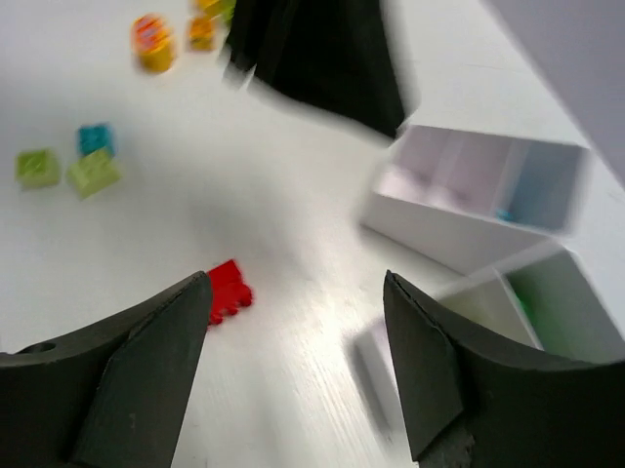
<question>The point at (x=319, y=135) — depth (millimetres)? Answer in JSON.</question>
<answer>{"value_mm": 447}</answer>
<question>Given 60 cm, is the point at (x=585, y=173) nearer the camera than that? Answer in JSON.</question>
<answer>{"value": true}</answer>
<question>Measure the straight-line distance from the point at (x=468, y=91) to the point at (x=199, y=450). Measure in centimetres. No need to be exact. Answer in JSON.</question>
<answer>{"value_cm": 51}</answer>
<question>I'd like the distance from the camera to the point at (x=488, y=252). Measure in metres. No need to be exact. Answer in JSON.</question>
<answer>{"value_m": 0.34}</answer>
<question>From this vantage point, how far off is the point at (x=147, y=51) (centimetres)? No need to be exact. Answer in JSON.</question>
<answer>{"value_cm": 43}</answer>
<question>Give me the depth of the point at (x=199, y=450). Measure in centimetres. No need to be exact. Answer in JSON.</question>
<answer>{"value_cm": 32}</answer>
